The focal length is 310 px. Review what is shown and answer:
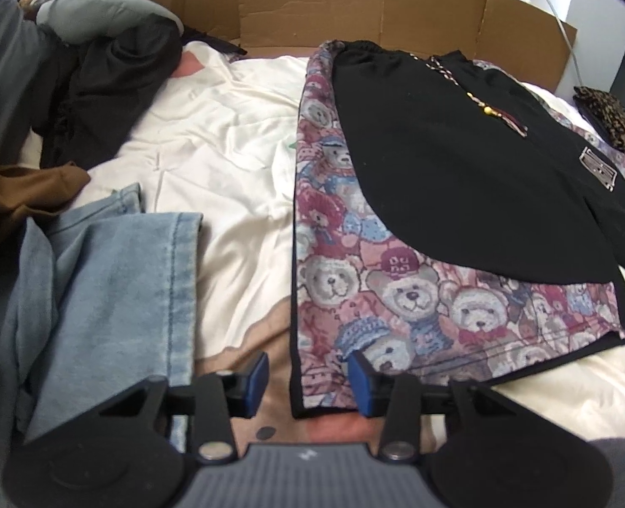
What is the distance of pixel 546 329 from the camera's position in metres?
0.170

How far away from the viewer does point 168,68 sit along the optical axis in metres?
0.323

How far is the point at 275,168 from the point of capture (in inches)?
10.74

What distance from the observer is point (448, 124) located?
315mm

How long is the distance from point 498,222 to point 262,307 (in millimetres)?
204

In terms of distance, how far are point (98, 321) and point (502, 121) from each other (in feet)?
1.609

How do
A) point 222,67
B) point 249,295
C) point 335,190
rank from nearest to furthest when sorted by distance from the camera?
point 249,295 < point 335,190 < point 222,67

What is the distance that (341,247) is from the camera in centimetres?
21.4

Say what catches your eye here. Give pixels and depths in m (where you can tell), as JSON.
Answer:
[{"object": "brown garment", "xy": [11, 190]}, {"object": "flattened cardboard box", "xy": [353, 17]}, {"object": "cream bedsheet", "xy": [226, 127], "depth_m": 0.304}]

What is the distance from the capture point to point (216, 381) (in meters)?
0.087

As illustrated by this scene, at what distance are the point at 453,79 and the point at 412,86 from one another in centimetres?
9.6

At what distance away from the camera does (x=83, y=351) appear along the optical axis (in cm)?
14.7

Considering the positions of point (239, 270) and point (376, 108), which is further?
point (376, 108)

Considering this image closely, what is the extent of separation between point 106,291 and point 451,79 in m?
0.501

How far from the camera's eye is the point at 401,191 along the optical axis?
9.65 inches

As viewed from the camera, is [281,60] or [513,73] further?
[513,73]

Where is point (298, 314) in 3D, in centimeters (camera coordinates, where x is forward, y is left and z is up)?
(17.9, 0.8, -3.5)

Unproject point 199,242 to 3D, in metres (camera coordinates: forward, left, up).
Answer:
(0.197, 0.074, 0.008)
